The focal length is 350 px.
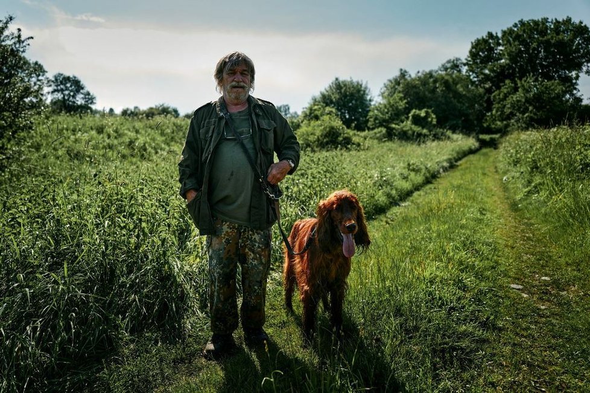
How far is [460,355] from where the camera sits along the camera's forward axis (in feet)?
9.02

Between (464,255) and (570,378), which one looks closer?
(570,378)

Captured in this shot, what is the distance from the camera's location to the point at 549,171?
283 inches

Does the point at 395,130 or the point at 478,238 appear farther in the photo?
the point at 395,130

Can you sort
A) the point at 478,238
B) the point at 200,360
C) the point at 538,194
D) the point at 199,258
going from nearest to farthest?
the point at 200,360 → the point at 199,258 → the point at 478,238 → the point at 538,194

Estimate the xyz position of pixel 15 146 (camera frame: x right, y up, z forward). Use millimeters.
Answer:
(-4345, 769, 5383)

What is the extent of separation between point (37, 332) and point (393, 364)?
106 inches

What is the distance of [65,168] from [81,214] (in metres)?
3.63

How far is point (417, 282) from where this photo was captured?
12.1 ft

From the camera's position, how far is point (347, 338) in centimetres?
312

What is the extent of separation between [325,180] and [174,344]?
195 inches

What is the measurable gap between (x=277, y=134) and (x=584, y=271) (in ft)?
13.0

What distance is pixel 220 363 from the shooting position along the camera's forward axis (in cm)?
294

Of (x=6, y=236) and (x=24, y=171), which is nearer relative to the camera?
(x=6, y=236)

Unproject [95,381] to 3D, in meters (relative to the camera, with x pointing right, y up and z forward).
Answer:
(-1.57, -1.46, 2.73)

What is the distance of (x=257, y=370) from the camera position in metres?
2.77

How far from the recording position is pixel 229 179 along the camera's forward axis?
2.97 m

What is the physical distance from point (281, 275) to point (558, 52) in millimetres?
43329

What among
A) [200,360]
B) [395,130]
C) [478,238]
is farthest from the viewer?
[395,130]

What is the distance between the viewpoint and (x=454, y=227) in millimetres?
5688

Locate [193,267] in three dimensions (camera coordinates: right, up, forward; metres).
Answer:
(-1.18, -0.82, 4.01)

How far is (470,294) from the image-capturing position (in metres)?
3.63

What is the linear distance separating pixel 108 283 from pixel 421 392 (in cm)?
290
